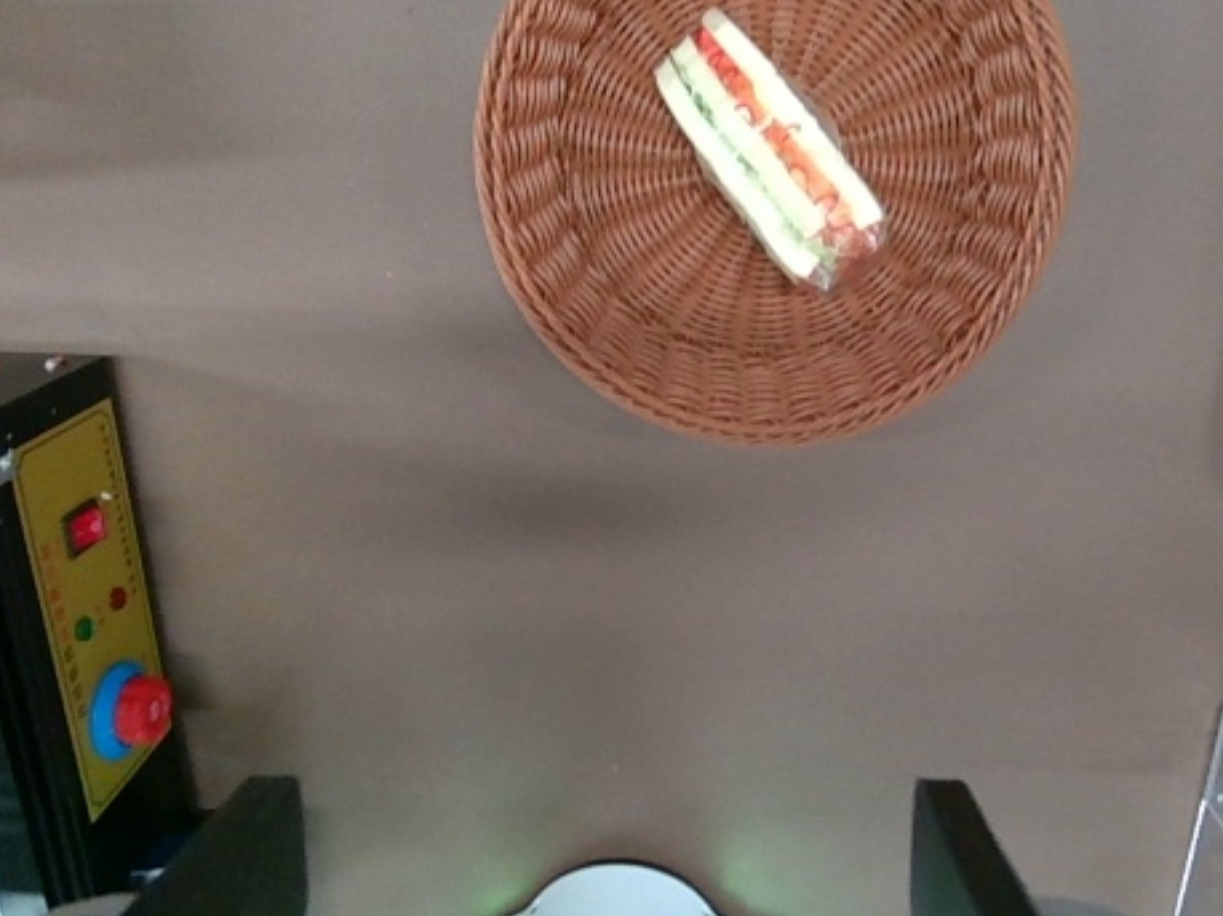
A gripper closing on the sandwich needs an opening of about 5.2 cm.
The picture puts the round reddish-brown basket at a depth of 57.0 cm.
